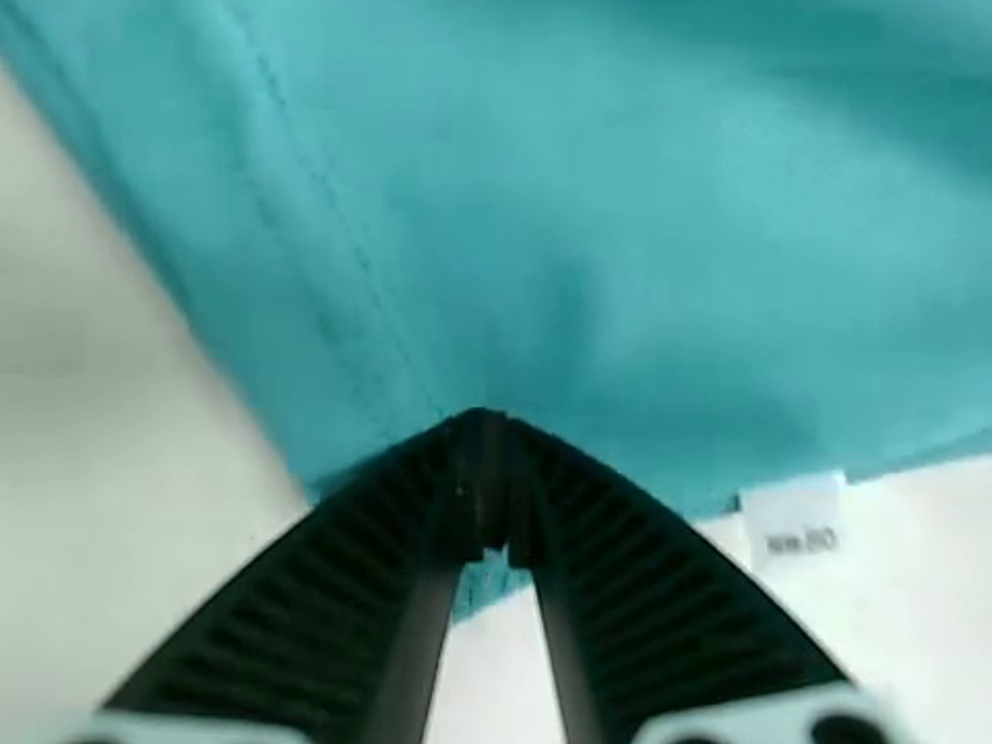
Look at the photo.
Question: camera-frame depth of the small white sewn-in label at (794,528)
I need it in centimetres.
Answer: 13.3cm.

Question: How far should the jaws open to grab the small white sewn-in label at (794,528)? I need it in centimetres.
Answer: 1.4cm.

